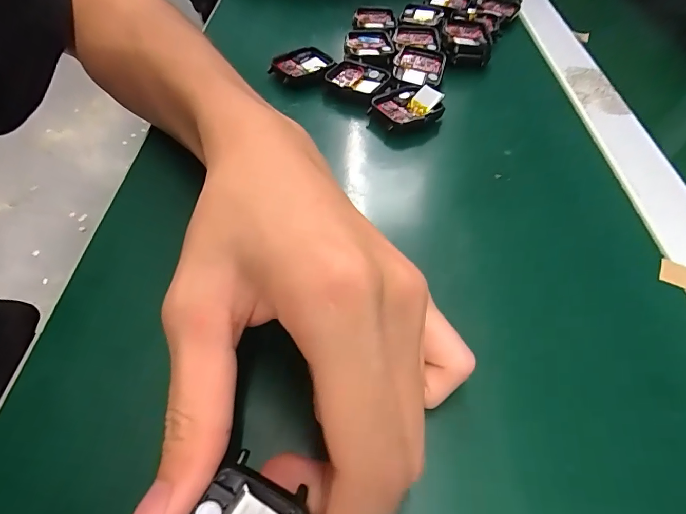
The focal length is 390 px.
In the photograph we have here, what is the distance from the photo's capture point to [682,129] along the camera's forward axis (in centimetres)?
72.1

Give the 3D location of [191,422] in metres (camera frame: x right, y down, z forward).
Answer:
(-0.043, 0.048, 0.113)

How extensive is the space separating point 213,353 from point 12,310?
343mm

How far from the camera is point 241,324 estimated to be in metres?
0.129

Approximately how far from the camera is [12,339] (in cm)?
32.9

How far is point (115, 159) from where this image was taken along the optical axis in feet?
4.482

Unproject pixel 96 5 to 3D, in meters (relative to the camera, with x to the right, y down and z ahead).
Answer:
(-0.158, -0.161, 0.252)

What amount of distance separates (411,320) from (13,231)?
1433mm

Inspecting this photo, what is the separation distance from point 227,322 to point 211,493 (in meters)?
0.049

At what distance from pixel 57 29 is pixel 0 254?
116.9cm

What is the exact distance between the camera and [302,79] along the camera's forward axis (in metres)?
0.291

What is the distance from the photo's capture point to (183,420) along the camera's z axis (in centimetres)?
11.3

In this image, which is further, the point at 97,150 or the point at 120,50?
the point at 97,150

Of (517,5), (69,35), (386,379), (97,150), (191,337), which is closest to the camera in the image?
(386,379)

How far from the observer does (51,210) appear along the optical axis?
1.199 m

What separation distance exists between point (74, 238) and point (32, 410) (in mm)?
1203

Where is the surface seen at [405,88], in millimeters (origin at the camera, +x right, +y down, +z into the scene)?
(45, -121, 283)

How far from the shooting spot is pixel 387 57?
1.004 feet

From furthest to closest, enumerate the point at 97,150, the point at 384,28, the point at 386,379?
1. the point at 97,150
2. the point at 384,28
3. the point at 386,379

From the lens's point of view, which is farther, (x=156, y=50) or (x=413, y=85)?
(x=413, y=85)

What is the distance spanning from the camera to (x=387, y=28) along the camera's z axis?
1.087ft

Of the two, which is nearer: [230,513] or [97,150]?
[230,513]
